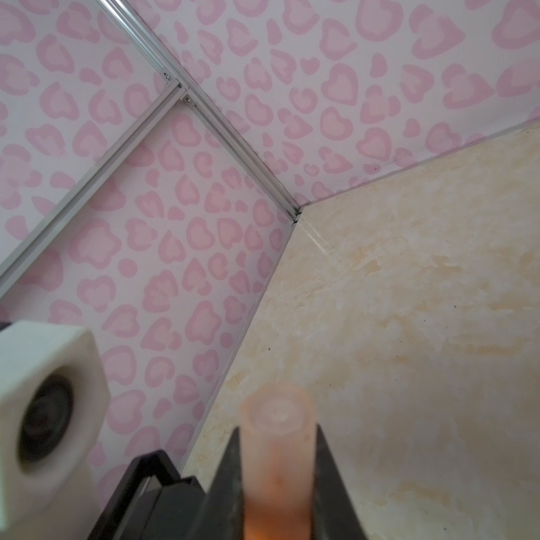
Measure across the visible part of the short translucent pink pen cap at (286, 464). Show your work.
Actual size ≈ 1.6 cm
Edges: (241, 466), (313, 464)
Size in the image = √((313 − 241)² + (466 − 464)²) = 72 px
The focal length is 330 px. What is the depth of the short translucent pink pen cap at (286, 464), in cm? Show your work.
Depth = focal length × actual size ÷ size in the image = 330 × 1.6 ÷ 72 = 7.3 cm
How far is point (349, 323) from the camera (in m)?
0.501
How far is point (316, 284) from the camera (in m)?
0.610
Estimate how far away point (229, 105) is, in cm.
74.8
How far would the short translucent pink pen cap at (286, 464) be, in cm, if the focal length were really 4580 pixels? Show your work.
Depth = focal length × actual size ÷ size in the image = 4580 × 1.6 ÷ 72 = 101.8 cm
